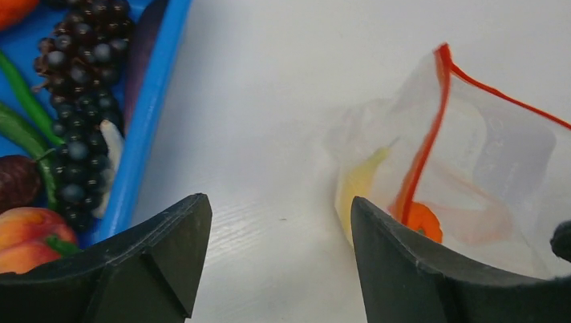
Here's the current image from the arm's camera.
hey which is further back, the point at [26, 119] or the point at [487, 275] the point at [26, 119]
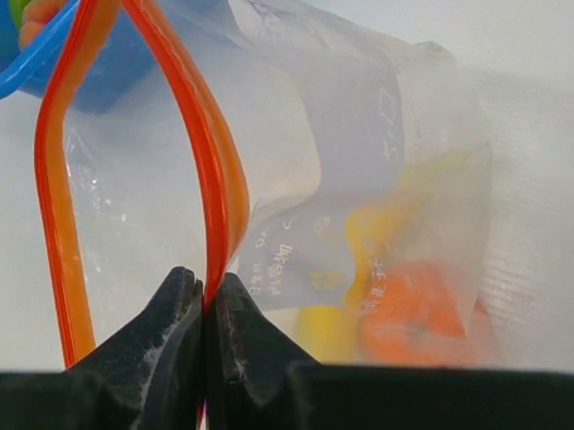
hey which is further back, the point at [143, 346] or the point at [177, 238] the point at [177, 238]
